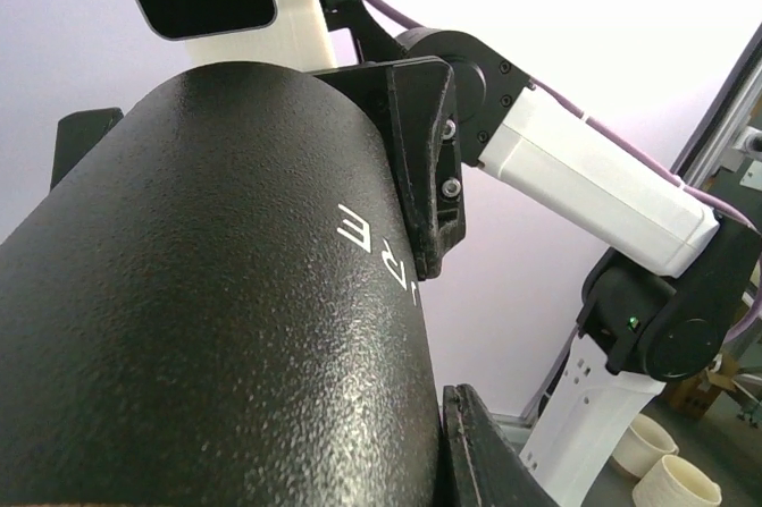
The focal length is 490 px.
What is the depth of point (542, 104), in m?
0.27
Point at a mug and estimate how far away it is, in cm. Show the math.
Location: (675, 484)
Endpoints: (641, 480), (711, 480)
Span in pixels = 711 - 641 = 70 px
Real span ≈ 10.6 cm
Distance = focal length * real span / span in pixels = 490 * 10.6 / 70 = 74.2 cm
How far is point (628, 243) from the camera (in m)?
0.32
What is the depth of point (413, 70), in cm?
15.6
